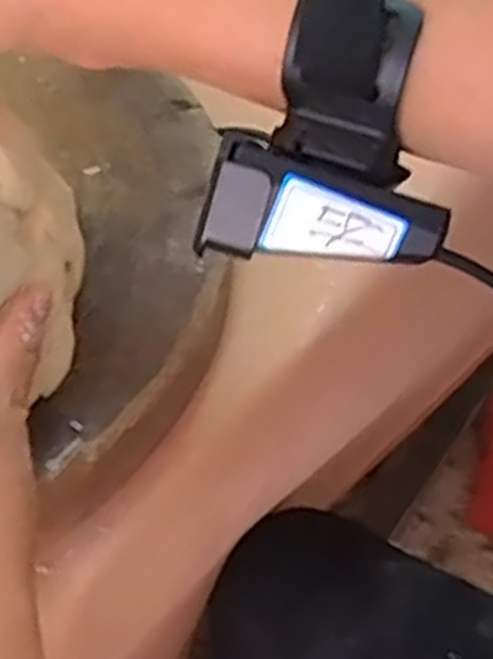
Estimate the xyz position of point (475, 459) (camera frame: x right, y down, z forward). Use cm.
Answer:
(29.1, 16.2, 119.4)

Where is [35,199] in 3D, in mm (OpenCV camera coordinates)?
(-77, -48, 343)

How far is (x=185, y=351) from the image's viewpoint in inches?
15.04

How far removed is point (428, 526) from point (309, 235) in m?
0.941

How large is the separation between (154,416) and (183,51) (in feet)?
0.492

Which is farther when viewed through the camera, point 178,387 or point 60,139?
point 60,139

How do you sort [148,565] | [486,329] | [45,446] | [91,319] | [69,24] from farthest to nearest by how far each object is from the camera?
[486,329]
[148,565]
[91,319]
[45,446]
[69,24]

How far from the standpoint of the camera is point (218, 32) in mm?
264

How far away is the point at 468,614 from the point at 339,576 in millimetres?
77

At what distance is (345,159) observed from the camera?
27.5cm

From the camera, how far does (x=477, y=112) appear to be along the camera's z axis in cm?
25.8

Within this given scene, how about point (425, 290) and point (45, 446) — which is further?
point (425, 290)

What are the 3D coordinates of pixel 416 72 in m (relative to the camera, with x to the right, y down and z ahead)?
(0.048, -0.073, 0.256)

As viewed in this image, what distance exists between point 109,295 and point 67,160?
0.085 m

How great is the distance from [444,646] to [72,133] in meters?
0.333

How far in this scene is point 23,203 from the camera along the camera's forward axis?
0.340 metres

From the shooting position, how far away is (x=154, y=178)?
43.5cm

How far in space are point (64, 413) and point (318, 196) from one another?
0.449 feet

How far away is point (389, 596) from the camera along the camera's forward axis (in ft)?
1.809

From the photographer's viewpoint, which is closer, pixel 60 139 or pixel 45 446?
pixel 45 446

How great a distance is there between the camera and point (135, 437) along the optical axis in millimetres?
362

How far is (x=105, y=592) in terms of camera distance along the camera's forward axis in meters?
0.406

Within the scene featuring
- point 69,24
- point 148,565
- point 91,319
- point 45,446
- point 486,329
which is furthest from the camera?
point 486,329
